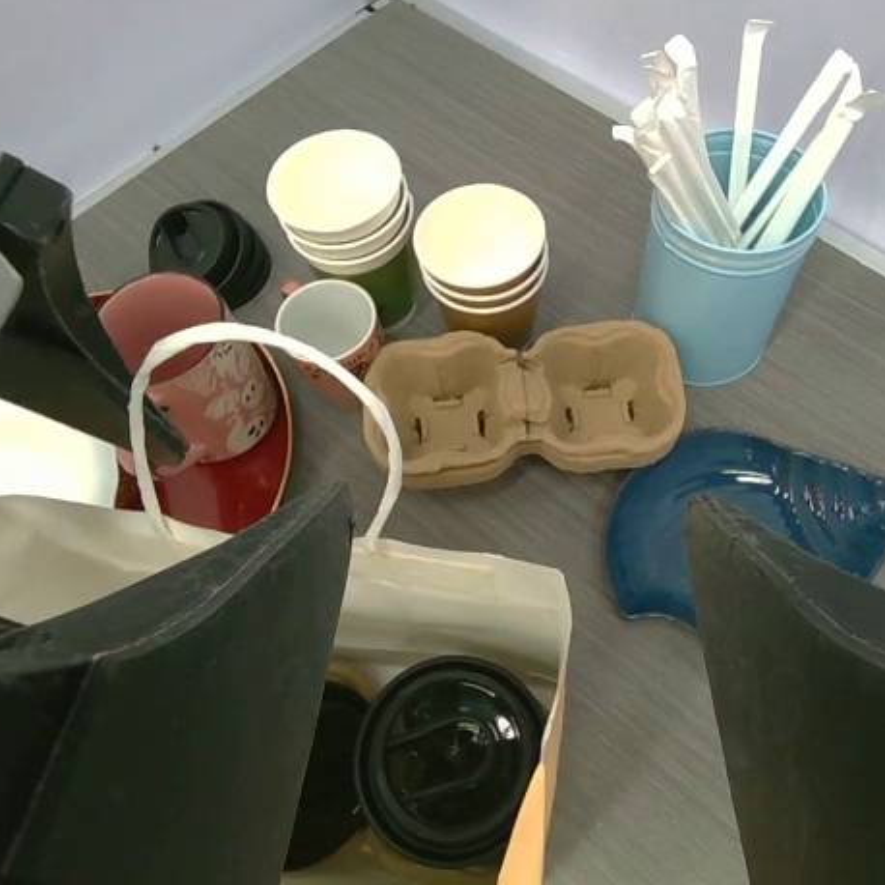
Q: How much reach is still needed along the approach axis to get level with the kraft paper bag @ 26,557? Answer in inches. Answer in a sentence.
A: The forward distance from the fingertips along the approach axis to the kraft paper bag @ 26,557 is 2 inches.
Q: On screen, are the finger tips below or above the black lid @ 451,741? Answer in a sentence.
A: The finger tips appear above the black lid @ 451,741 in the camera image.
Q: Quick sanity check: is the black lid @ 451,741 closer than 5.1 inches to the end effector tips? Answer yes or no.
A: No
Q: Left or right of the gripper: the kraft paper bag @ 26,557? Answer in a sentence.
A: Relative to the gripper, the kraft paper bag @ 26,557 is on the left.
